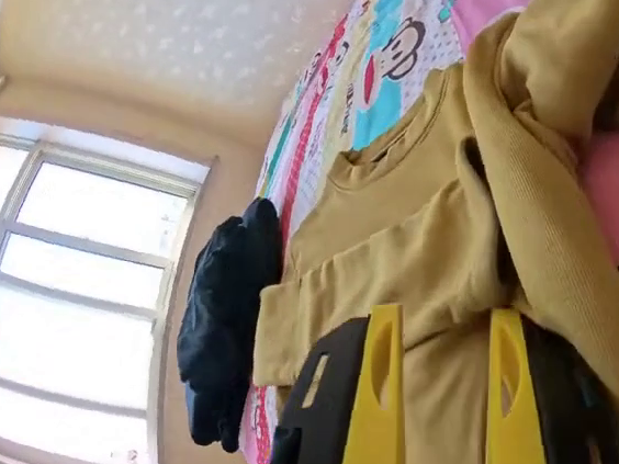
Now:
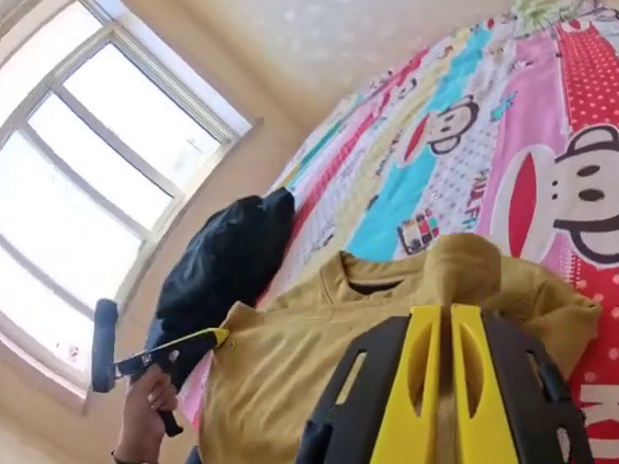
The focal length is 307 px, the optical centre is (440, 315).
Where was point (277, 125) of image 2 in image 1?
[233, 156]
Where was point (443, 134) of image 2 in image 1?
[397, 60]
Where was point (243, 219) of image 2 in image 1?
[227, 244]
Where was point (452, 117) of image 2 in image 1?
[399, 43]
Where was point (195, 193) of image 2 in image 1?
[182, 254]
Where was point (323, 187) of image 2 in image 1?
[295, 177]
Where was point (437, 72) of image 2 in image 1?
[365, 24]
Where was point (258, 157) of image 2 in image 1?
[226, 192]
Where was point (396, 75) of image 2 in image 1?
[326, 51]
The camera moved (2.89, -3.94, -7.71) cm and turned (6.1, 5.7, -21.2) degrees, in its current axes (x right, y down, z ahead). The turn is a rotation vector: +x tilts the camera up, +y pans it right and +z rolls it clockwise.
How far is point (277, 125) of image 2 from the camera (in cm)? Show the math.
In image 1: (233, 156)
Lens distortion: too large to triangulate
Depth by eye ≈ 152.7 cm
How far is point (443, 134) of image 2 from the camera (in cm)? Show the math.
In image 1: (397, 60)
Lens distortion: too large to triangulate
Depth by eye ≈ 51.3 cm
